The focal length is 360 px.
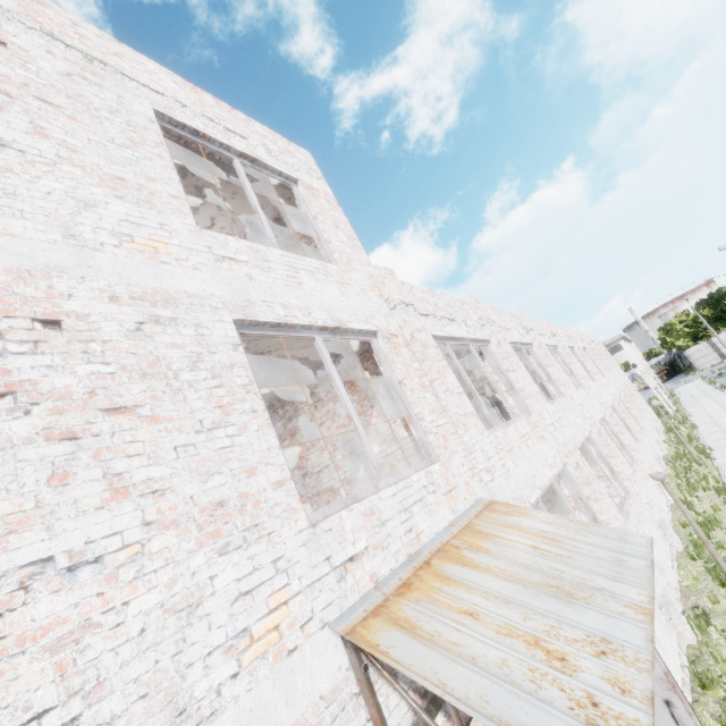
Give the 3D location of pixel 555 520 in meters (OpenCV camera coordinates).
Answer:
(2.37, 1.93, 4.47)

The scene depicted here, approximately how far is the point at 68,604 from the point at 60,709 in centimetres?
43

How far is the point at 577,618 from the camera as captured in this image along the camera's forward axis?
9.17 ft

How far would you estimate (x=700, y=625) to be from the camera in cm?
757

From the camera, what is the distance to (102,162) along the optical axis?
12.3ft

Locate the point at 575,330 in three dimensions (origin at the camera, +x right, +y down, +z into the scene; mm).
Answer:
(14246, -2165, 24312)

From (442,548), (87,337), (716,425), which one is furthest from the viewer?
(716,425)

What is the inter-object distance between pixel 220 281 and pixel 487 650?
4042 millimetres

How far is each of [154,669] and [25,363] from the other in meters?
2.02

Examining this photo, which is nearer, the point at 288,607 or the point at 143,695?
the point at 143,695

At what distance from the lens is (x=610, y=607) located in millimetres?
2914

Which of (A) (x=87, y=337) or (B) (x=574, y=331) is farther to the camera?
(B) (x=574, y=331)

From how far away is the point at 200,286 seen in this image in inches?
148

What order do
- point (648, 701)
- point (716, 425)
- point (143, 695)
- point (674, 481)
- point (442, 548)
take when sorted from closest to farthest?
point (143, 695) < point (648, 701) < point (442, 548) < point (674, 481) < point (716, 425)

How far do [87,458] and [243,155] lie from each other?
553 centimetres

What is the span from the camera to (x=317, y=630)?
8.84 ft

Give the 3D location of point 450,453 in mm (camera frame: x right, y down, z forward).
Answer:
(1289, 1322, 5320)

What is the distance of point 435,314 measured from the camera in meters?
7.99

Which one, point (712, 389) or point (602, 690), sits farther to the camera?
point (712, 389)

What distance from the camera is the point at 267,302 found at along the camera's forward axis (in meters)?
4.34

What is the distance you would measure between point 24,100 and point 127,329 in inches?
106

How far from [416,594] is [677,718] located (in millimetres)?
2983

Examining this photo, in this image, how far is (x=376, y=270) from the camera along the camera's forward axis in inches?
264
